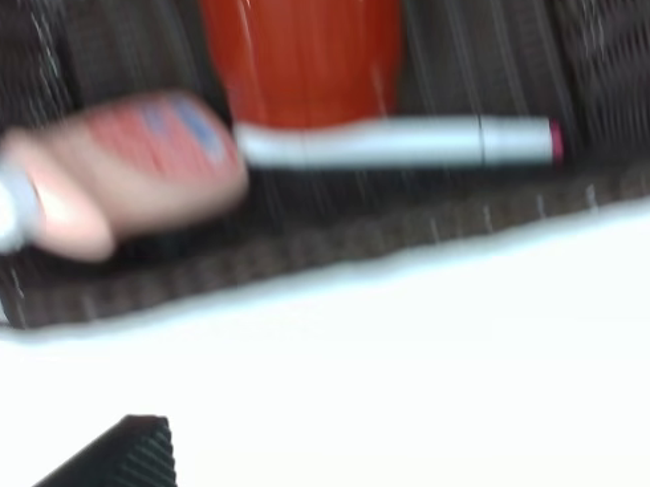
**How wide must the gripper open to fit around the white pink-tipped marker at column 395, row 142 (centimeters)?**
2.3

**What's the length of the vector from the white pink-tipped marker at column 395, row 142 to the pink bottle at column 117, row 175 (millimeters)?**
119

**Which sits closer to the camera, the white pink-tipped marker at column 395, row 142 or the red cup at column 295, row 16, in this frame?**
red cup

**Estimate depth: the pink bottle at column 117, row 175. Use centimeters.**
29.6

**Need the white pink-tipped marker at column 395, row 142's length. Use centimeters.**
13.8

